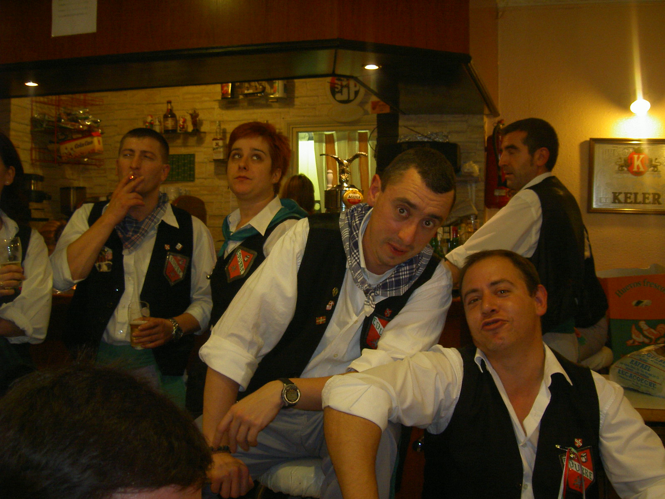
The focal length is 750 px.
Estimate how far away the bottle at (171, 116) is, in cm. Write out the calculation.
Edge pixels: (169, 100), (170, 132)
Physical span ≈ 22.7 cm
Span in pixels = sqrt((170 - 169)^2 + (132 - 100)^2) = 32 px
Distance = focal length * physical span / span in pixels = 750 * 22.7 / 32 = 532.0 cm
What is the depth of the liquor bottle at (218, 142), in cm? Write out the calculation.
Edge pixels: (217, 120), (219, 159)
Physical span ≈ 28.2 cm
Span in pixels = sqrt((219 - 217)^2 + (159 - 120)^2) = 39 px
Distance = focal length * physical span / span in pixels = 750 * 28.2 / 39 = 542.3 cm
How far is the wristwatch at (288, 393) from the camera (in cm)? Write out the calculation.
Edge pixels: (287, 378), (289, 407)
Physical span ≈ 6.2 cm
Span in pixels = sqrt((289 - 287)^2 + (407 - 378)^2) = 29 px
Distance = focal length * physical span / span in pixels = 750 * 6.2 / 29 = 160.3 cm
